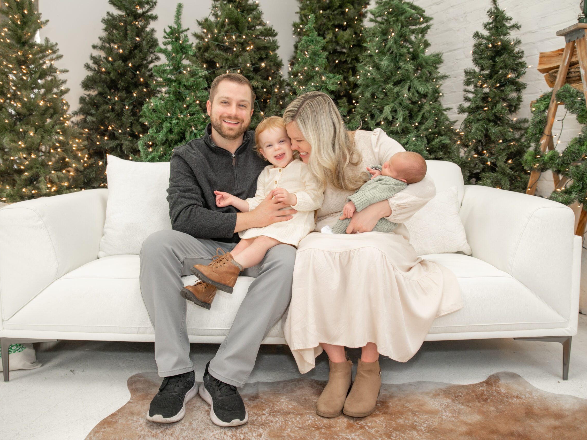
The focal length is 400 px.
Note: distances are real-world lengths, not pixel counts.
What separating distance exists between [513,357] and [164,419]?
1605 mm

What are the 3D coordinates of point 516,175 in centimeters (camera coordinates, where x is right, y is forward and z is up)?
(152, 269, 30)

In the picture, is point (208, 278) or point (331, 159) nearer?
point (208, 278)

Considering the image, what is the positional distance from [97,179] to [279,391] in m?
2.92

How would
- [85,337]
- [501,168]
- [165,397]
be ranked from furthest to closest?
[501,168], [85,337], [165,397]

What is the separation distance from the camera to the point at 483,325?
1634 mm

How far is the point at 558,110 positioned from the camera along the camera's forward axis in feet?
8.70

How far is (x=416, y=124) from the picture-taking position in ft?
9.38

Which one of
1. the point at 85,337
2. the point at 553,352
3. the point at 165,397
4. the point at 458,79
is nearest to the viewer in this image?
the point at 165,397

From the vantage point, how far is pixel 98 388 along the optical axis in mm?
1646

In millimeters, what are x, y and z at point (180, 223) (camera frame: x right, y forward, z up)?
(-503, 1766, -14)

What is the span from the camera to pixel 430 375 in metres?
1.75

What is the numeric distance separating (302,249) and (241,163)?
68cm

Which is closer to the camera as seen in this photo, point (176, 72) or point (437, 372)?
point (437, 372)

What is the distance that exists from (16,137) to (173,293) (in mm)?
2553

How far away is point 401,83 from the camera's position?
2845 mm

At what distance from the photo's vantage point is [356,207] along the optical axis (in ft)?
5.58

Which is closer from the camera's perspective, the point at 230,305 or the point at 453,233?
the point at 230,305

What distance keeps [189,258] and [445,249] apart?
129cm

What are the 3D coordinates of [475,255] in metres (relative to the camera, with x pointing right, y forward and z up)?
(0.93, 2.01, -0.18)

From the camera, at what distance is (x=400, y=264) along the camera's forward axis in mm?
1545

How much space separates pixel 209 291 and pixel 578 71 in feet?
7.45

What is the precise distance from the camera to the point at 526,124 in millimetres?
2796
